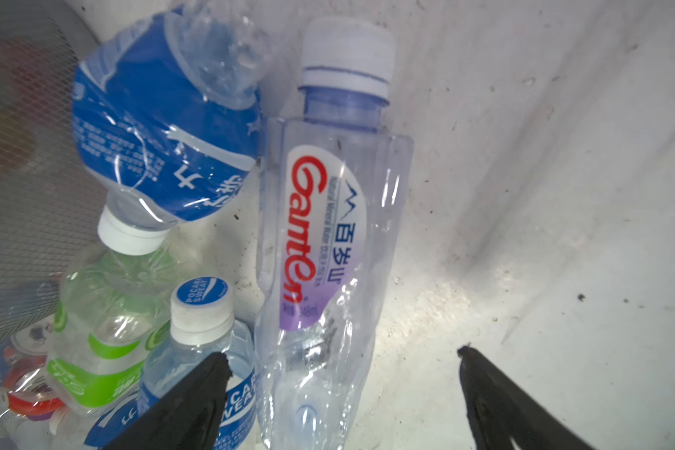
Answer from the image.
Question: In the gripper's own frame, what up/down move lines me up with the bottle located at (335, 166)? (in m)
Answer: 0.067 up

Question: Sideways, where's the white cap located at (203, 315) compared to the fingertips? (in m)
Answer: 0.068 left

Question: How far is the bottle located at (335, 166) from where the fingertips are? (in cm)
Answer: 6.8

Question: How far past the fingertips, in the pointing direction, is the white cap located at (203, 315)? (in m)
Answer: 0.032

